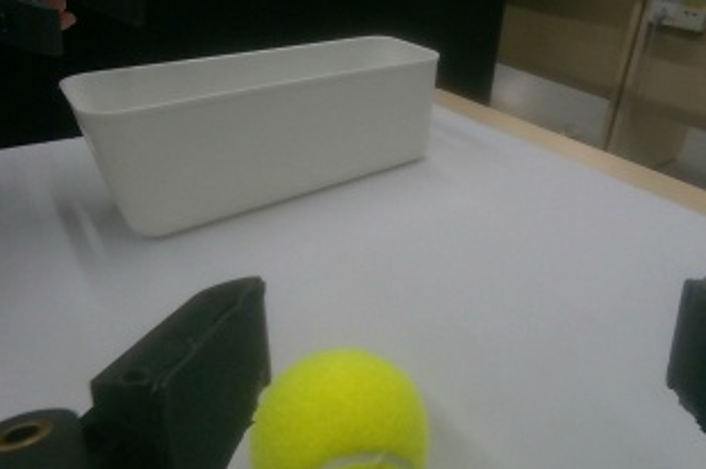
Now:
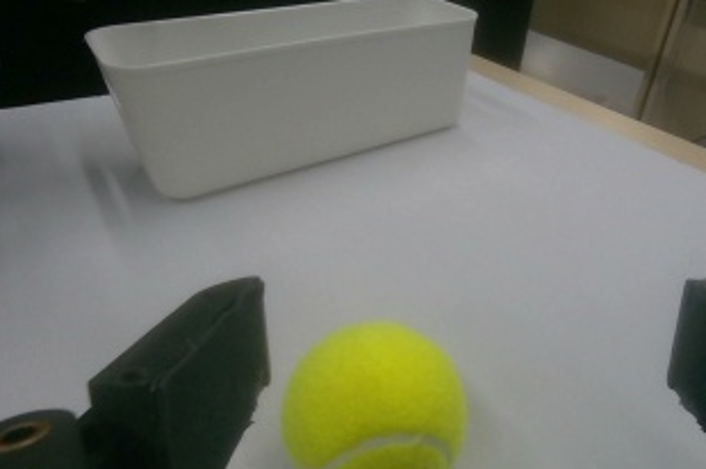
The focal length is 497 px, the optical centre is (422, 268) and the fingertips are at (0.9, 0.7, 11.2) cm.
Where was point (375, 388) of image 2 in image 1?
[339, 411]
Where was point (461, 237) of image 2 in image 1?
[429, 265]
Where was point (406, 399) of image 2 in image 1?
[368, 420]
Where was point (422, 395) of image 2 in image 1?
[384, 415]
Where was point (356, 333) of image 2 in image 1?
[321, 360]
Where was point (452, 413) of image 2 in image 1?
[413, 432]
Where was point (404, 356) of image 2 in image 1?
[366, 380]
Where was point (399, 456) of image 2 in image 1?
out of view
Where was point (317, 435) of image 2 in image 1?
[284, 458]
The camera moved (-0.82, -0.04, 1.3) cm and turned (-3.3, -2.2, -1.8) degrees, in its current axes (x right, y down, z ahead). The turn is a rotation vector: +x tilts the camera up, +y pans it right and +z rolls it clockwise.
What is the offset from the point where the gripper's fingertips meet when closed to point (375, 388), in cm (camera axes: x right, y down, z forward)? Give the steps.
Match in image 1: (339, 411)
Lens distortion: small, but the shift is too small to rely on once the turn is undone
Estimated depth ≈ 15.2 cm
Right of the camera = (x - centre x) × depth / focal length = (375 - 422) × 15.2 / 497 = -1.4 cm
Down from the camera = (y - centre y) × depth / focal length = (388 - 268) × 15.2 / 497 = 3.7 cm
Offset = (right, down, depth) - fingertips = (-1.4, 3.7, 15.2) - (0.9, 0.7, 11.2) = (-2.3, 3.0, 4.0) cm
Between the fingers? no
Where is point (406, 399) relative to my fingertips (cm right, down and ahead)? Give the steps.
Match in image 1: (368, 420)
Lens distortion: small
Corrected for the turn = (368, 420) rotated by (3.3, 2.2, 1.8) degrees = (384, 387)
Parallax in x = 384 - 406 = -22 px
Pixels from centre = 384 - 422 = -38 px
Depth = (focal length × move right - pixels from centre × move ahead) / parallax = (497 × (-0.82) - (-38) × 1.3) / (-22) = (-407.54 - (-49.4)) / (-22) = -358.14 / (-22) = 16.3 cm
Right of the camera = (x - centre x) × depth / focal length = (406 - 422) × 16.3 / 497 = -0.5 cm
Down from the camera = (y - centre y) × depth / focal length = (399 - 268) × 16.3 / 497 = 4.3 cm
Offset = (right, down, depth) - fingertips = (-0.5, 4.3, 16.3) - (0.9, 0.7, 11.2) = (-1.4, 3.6, 5.1) cm
Between the fingers? no
